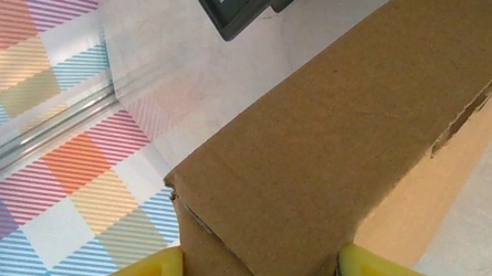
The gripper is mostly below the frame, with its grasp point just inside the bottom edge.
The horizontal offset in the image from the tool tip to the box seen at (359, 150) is 2.2 centimeters to the right.
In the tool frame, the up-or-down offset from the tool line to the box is 2.0 centimeters up.
